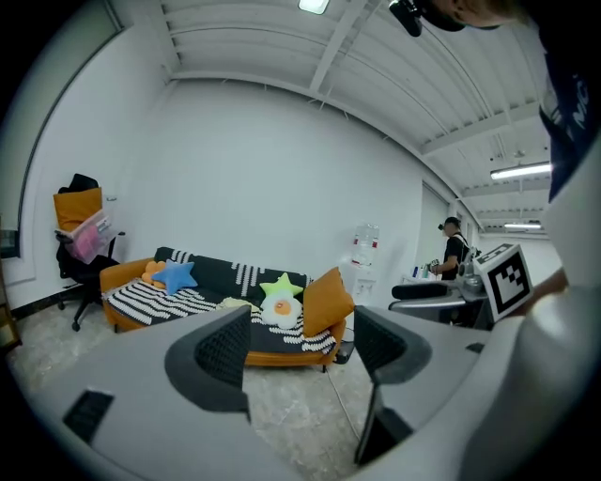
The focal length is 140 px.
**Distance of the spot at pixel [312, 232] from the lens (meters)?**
1.420 m

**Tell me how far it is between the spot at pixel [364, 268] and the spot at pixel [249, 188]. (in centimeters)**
137.4 cm

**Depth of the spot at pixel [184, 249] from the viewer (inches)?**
43.6 in

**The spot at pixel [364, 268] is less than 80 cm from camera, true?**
nope

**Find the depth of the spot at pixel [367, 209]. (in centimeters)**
158.8 cm

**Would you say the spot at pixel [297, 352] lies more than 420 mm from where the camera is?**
yep

